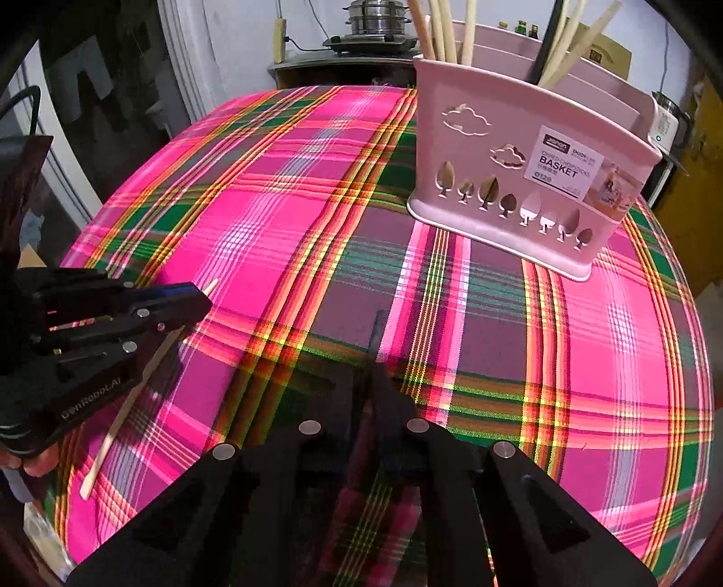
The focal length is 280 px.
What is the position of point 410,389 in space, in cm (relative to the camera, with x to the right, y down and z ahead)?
(2.3, 4.0, 12.3)

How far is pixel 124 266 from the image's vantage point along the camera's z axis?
18.3 centimetres

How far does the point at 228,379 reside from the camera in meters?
0.129

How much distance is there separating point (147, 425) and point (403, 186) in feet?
0.800

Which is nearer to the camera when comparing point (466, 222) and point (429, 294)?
point (429, 294)

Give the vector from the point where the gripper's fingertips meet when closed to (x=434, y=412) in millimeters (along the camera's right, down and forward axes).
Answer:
(33, 13, -13)

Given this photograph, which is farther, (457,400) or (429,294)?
(429,294)

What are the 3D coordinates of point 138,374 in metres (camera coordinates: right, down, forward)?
(-0.094, 0.030, 0.087)

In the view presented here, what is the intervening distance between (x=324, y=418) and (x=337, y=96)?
0.461 metres

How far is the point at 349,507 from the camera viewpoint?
9.6 cm

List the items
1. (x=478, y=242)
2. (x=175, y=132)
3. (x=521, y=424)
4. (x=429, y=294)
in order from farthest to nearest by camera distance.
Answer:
(x=175, y=132)
(x=478, y=242)
(x=429, y=294)
(x=521, y=424)

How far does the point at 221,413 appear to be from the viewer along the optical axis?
120mm

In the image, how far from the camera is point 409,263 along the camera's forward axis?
0.528ft

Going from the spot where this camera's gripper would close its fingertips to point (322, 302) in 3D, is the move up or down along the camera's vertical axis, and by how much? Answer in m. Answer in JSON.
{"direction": "up", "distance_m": 0.037}

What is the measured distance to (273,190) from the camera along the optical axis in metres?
0.213

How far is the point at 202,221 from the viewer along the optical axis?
0.199 meters

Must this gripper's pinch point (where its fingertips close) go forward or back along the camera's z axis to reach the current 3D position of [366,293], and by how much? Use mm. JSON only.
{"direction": "forward", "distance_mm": 22}

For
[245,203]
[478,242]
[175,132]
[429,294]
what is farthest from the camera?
[175,132]

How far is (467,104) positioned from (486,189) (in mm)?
55

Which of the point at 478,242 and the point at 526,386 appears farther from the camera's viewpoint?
the point at 478,242

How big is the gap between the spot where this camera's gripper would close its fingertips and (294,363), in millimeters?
34

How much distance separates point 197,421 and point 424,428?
114mm

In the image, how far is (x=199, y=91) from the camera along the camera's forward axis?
70.6 centimetres

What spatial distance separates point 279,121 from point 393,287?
0.310 m

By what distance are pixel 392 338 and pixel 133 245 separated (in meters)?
0.250

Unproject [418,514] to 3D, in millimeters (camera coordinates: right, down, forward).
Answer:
(25, 91, 92)

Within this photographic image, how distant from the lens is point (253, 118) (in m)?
0.334
